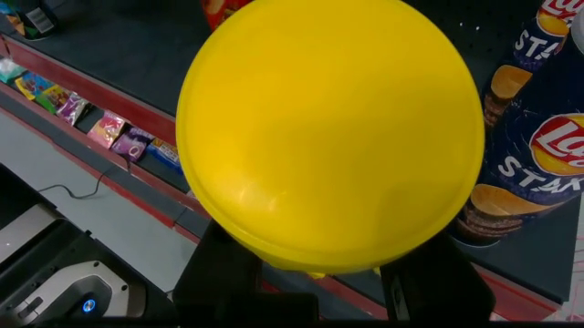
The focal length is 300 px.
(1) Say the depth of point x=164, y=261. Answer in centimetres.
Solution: 119.7
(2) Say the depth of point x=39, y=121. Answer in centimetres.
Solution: 156.6
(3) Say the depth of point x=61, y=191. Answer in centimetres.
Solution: 140.8
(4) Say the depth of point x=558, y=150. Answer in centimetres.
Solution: 16.1
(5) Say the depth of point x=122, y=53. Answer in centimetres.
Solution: 48.8
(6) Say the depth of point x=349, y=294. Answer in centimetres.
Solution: 65.6
